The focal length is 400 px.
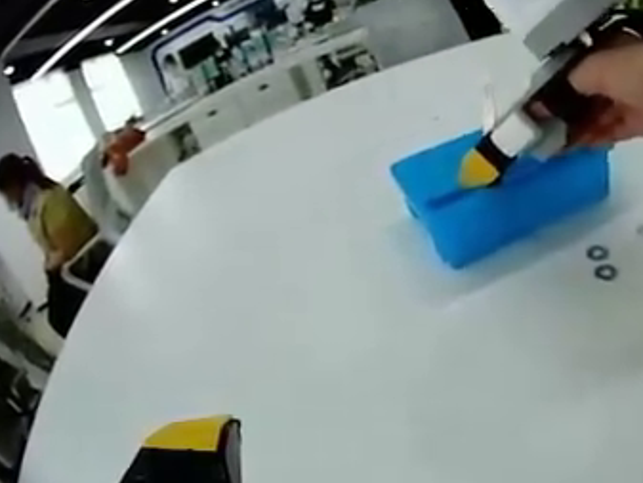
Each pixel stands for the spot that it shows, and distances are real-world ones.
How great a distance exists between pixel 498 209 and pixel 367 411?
0.166m

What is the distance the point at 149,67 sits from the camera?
5.446 meters

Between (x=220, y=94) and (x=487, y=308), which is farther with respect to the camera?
(x=220, y=94)

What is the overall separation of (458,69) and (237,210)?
0.539m

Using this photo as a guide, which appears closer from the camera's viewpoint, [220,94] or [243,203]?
[243,203]

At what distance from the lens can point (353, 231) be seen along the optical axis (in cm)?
40.3

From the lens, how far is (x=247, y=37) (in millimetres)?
5155

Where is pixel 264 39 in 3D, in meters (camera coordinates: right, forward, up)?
(-0.978, 5.134, 2.741)

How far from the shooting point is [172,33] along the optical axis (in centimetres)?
521.6

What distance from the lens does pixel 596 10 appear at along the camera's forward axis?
5.70 inches

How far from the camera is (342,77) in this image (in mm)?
4471

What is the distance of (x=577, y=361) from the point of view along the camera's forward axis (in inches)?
7.21

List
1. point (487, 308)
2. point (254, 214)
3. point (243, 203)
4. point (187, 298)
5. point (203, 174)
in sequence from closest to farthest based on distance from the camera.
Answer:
1. point (487, 308)
2. point (187, 298)
3. point (254, 214)
4. point (243, 203)
5. point (203, 174)

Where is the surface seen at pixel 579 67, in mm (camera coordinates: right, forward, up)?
(132, 169, 96)

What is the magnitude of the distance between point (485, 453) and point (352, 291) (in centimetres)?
17.9

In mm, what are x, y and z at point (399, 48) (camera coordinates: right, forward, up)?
(290, 1563, 823)

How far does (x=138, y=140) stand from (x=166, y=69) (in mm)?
3073

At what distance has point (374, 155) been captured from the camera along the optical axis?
540 mm

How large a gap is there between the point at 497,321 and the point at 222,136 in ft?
8.887

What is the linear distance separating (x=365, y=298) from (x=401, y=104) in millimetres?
492

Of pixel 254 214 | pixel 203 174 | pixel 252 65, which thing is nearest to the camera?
pixel 254 214

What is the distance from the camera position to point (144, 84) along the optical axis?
552.1 cm

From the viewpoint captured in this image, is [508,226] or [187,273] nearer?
[508,226]
